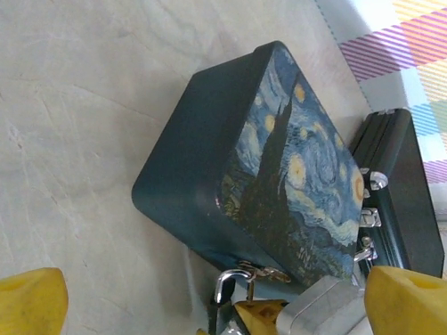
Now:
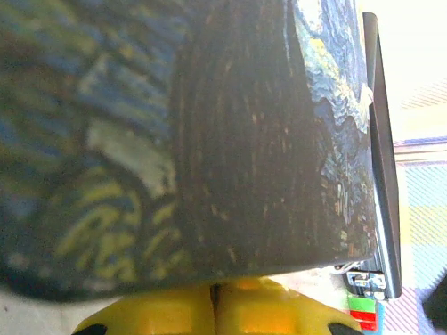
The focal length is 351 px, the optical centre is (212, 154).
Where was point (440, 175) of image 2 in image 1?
out of view
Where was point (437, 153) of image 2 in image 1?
out of view
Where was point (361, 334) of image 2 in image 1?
on the gripper
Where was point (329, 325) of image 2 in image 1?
on the gripper
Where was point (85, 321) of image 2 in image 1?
on the gripper
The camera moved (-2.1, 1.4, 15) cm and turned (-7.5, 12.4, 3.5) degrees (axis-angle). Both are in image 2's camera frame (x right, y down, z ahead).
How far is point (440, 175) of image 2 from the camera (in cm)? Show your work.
Match in image 1: out of view, so can't triangulate
Depth by eye ~ 77.7 cm
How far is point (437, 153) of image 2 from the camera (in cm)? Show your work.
Match in image 1: out of view, so can't triangulate
Depth by eye ~ 78.0 cm
